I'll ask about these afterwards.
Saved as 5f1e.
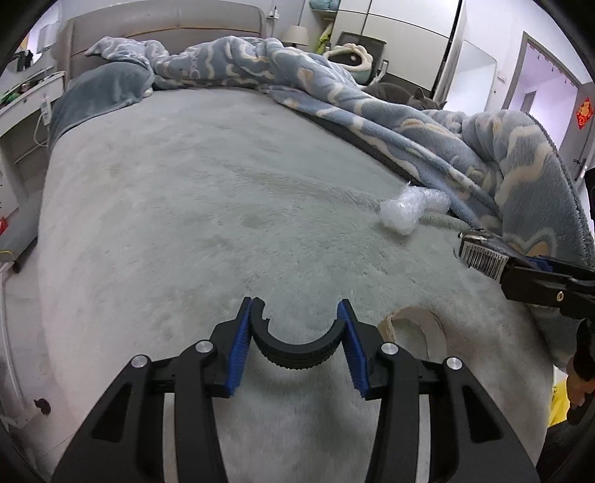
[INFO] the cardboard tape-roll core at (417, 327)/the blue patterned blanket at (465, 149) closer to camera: The cardboard tape-roll core
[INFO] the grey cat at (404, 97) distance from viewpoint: 54 centimetres
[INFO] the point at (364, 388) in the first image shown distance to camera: 6 centimetres
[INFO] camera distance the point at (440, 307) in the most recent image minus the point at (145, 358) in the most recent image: 10 centimetres
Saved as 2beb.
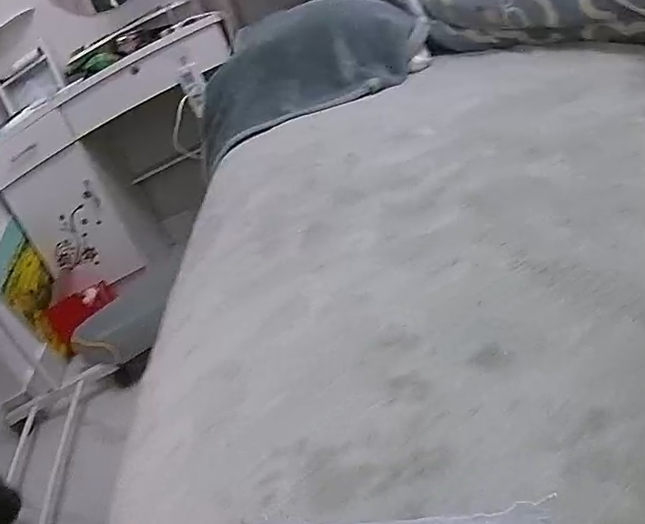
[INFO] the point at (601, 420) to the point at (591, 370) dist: 3 centimetres
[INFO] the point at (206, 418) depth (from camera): 29 centimetres
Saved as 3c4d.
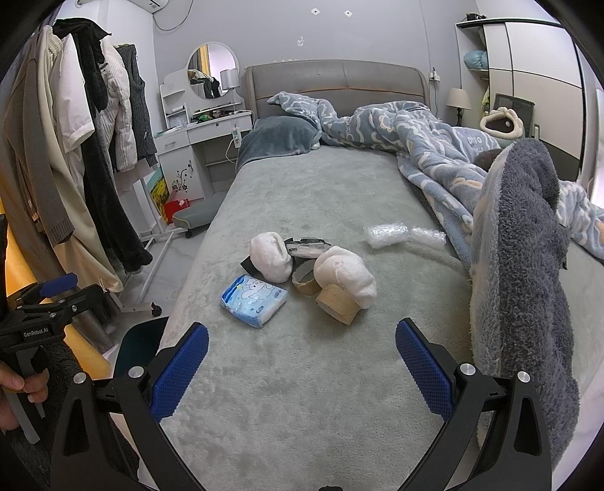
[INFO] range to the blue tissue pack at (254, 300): 27 centimetres
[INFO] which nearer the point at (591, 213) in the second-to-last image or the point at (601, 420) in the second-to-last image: The point at (601, 420) in the second-to-last image
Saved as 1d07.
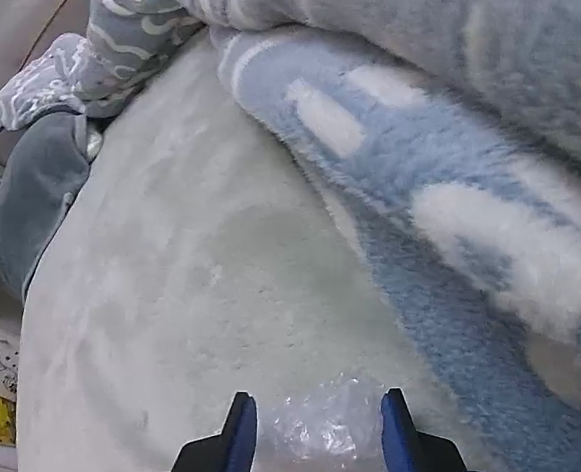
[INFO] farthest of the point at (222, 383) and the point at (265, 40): The point at (265, 40)
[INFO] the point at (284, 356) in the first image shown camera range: 9 centimetres
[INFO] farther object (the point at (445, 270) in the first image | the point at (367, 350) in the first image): The point at (445, 270) in the first image
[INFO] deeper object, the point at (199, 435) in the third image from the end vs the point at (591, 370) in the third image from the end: The point at (199, 435) in the third image from the end
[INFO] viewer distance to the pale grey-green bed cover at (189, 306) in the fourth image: 25 centimetres
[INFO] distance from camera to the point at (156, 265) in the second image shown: 167 centimetres
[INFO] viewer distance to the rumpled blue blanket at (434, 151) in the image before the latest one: 54 centimetres
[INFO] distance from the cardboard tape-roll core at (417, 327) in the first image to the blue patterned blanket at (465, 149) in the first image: 31 centimetres
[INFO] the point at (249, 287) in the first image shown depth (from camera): 15 centimetres
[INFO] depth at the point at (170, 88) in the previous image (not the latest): 133 centimetres
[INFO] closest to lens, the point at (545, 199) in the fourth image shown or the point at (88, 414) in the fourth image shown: The point at (545, 199) in the fourth image shown
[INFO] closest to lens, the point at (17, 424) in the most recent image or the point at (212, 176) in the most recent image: The point at (212, 176) in the most recent image
